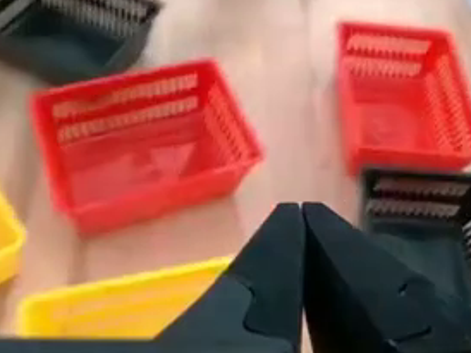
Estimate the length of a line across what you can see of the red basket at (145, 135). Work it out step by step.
Physical size ≈ 11.3 cm
Edges: (130, 74), (166, 210)
Size in the image = √((166 − 130)² + (210 − 74)²) = 141 px
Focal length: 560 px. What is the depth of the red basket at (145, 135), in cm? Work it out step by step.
Distance = focal length × physical size ÷ size in the image = 560 × 11.3 ÷ 141 = 44.9 cm
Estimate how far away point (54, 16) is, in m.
0.554
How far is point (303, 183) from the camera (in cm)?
46.1
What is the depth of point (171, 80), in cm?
45.6
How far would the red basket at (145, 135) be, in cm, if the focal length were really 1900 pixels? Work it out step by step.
Distance = focal length × physical size ÷ size in the image = 1900 × 11.3 ÷ 141 = 152.3 cm
